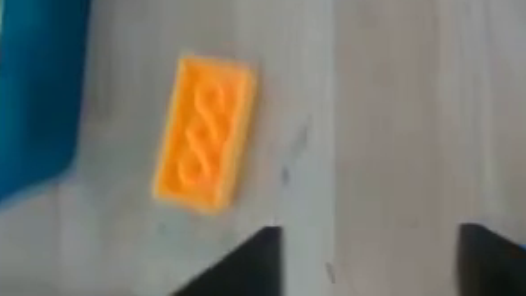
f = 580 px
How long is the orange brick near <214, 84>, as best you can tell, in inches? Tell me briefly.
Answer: Tip to tip, the orange brick near <214, 84> measures about 2.6 in.
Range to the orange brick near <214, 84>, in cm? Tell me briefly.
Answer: Along the camera's viewing axis, the orange brick near <214, 84> is 25.5 cm out.
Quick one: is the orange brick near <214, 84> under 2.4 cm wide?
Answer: No
